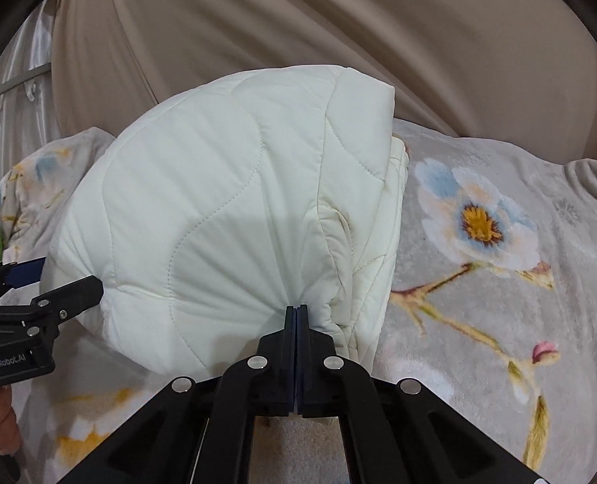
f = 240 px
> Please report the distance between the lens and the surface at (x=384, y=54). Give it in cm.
roughly 26.9 cm
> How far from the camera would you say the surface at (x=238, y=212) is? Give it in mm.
roughly 111 mm
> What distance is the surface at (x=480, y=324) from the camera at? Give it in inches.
roughly 4.8 in
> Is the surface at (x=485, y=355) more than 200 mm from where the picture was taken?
no
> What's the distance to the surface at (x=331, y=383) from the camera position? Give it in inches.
roughly 2.6 in
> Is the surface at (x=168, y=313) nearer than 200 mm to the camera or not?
yes
